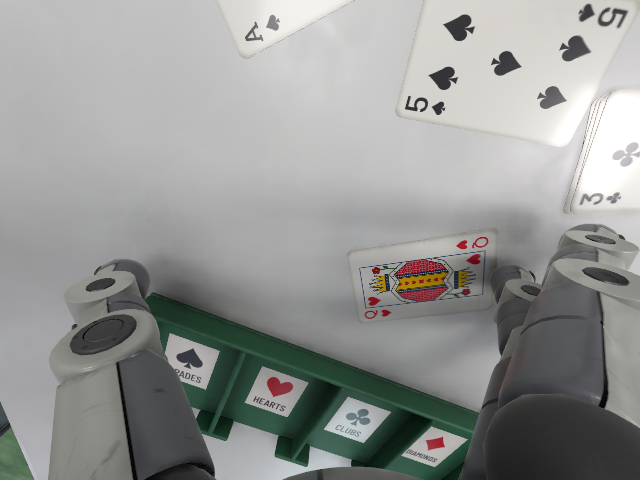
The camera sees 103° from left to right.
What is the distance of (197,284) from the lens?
179 millimetres

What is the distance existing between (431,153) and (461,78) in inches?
1.36

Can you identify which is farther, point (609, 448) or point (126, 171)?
point (126, 171)

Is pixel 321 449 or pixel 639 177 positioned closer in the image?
pixel 639 177

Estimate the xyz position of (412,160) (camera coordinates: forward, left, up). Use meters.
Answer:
(0.136, -0.049, 0.042)

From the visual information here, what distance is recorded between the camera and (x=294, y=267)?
16.8 cm

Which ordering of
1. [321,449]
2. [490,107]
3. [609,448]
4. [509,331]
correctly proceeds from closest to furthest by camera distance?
[609,448] < [509,331] < [490,107] < [321,449]

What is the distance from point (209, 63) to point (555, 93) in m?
0.17

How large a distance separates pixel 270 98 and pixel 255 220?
2.64 inches

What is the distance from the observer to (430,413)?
0.624 ft

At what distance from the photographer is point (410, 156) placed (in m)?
0.14

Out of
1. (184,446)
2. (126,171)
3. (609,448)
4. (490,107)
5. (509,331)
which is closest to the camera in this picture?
(609,448)

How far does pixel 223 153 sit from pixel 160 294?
0.377 ft

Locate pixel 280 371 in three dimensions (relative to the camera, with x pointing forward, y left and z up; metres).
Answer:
(0.204, 0.031, -0.105)

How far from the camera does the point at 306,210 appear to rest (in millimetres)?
152

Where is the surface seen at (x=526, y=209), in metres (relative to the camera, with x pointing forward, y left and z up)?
(0.143, -0.115, 0.017)

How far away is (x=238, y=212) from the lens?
6.10 inches

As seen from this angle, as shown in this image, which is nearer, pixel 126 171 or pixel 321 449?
pixel 126 171

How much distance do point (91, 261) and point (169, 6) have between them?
0.532 ft

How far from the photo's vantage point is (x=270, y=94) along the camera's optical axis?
0.13 metres

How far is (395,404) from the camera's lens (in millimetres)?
186

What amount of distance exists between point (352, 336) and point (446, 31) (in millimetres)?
183

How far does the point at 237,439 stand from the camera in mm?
250
